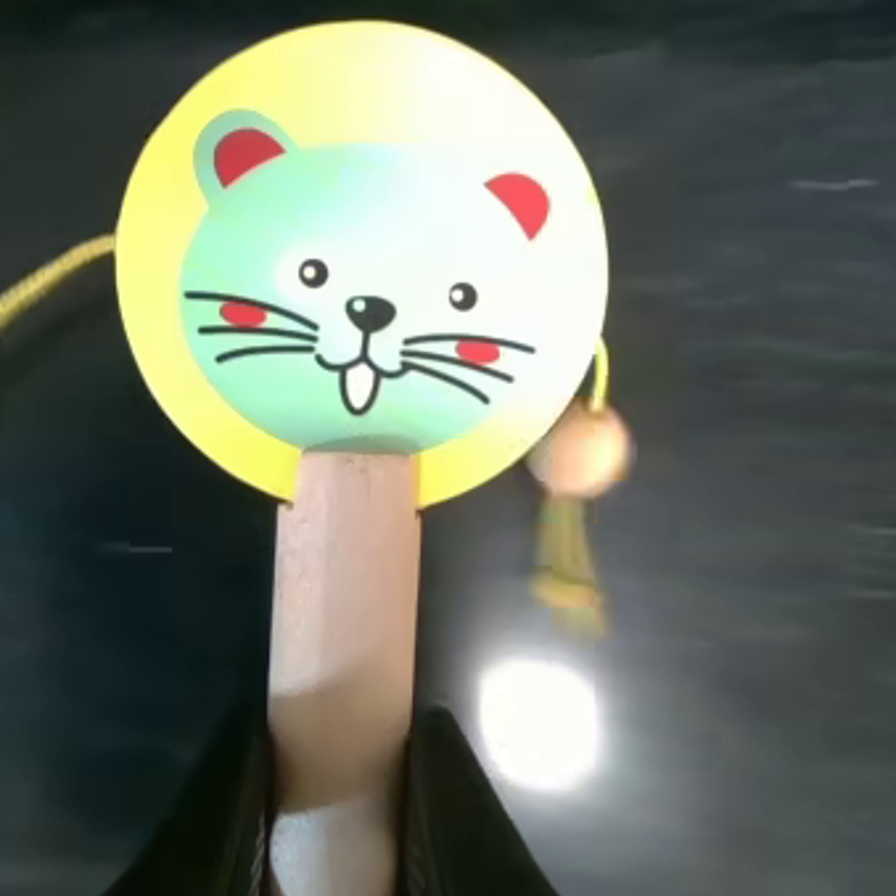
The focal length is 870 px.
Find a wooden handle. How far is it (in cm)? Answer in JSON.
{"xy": [344, 617], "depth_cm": 8.8}
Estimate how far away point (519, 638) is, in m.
0.114
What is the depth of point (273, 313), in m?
0.089
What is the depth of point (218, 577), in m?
0.109
